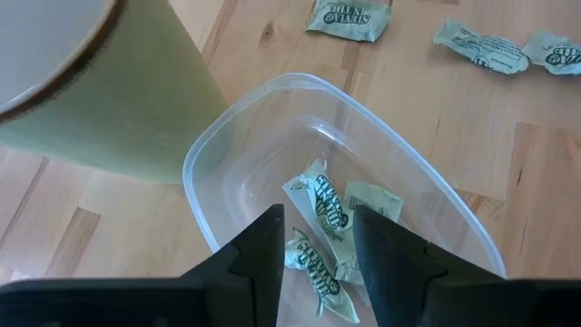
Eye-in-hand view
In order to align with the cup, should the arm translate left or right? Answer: left
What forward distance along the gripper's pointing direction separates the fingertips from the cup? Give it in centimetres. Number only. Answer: 1.0
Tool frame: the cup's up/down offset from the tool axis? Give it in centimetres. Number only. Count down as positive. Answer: -4.2
